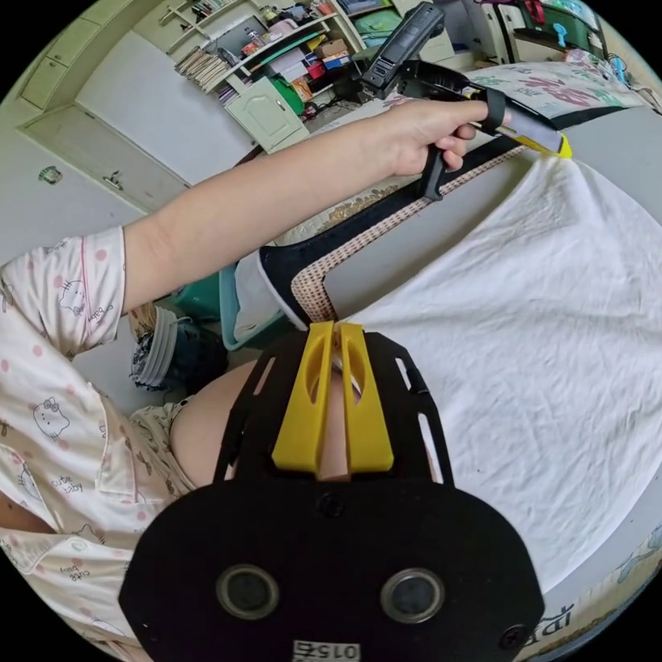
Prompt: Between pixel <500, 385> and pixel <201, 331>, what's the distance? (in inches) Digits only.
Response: 40.7

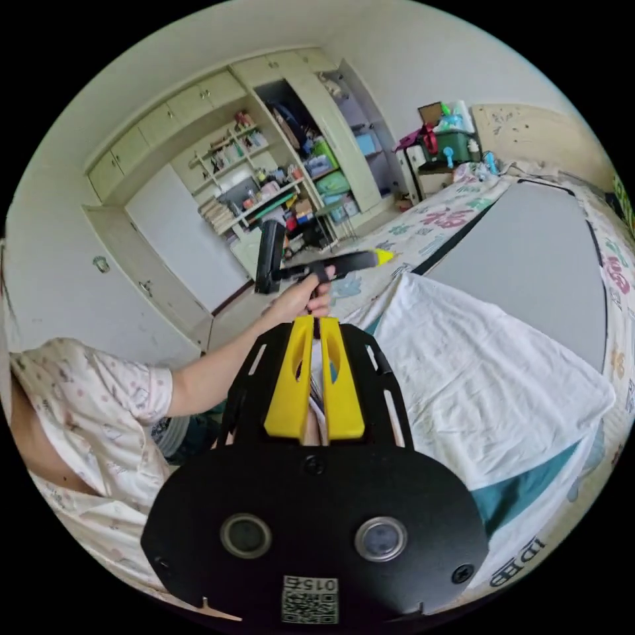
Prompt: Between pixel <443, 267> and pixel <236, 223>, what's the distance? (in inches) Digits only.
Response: 84.3

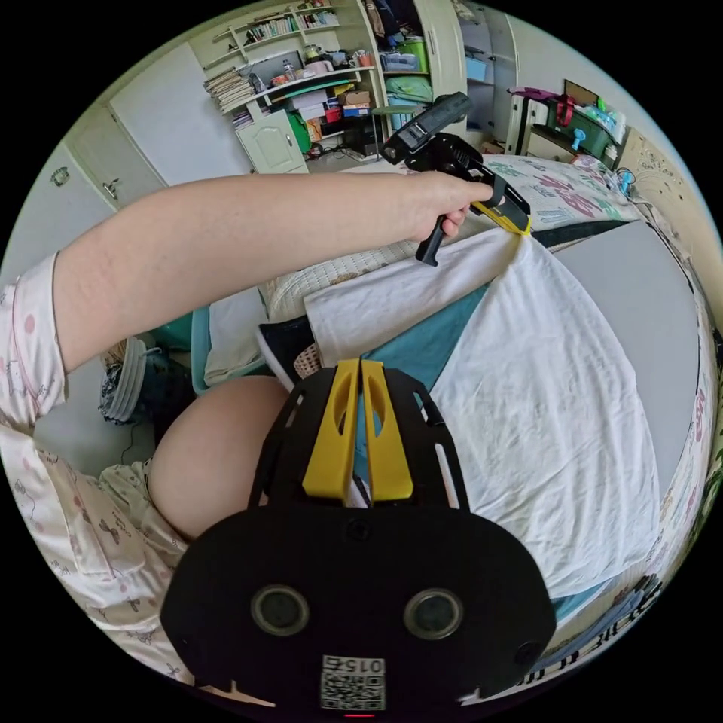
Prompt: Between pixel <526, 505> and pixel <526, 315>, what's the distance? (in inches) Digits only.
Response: 7.4

